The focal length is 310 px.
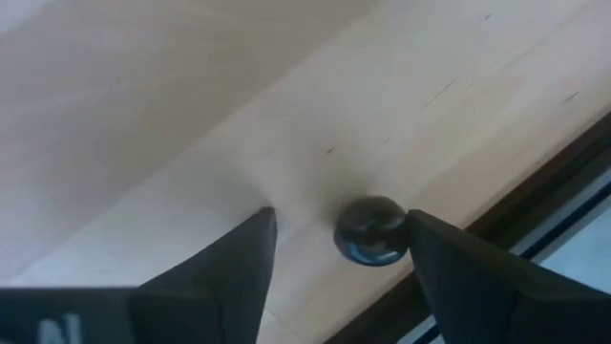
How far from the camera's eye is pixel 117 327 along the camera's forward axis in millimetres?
35

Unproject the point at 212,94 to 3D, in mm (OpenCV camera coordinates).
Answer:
(-24, -20, 80)

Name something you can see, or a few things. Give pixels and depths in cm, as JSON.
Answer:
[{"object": "small dark berry", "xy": [370, 230], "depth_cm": 9.1}]

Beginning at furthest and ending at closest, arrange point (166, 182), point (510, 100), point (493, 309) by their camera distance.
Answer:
1. point (510, 100)
2. point (166, 182)
3. point (493, 309)

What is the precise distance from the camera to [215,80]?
0.08 meters

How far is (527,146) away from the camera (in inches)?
4.48

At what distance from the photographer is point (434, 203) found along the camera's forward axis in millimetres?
109

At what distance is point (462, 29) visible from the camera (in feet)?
0.31

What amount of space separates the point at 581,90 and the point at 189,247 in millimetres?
148

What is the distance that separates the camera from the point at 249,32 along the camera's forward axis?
7.8 centimetres

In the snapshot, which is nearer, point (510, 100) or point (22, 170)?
point (22, 170)

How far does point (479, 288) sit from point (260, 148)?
0.205ft

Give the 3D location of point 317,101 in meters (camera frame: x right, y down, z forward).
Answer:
(0.004, -0.020, 0.088)

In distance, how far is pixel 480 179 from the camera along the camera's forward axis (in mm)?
112

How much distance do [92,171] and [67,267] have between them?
2.8 cm

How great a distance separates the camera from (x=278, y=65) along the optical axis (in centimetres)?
8.2

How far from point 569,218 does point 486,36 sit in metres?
0.08

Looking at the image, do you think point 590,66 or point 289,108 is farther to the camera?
point 590,66
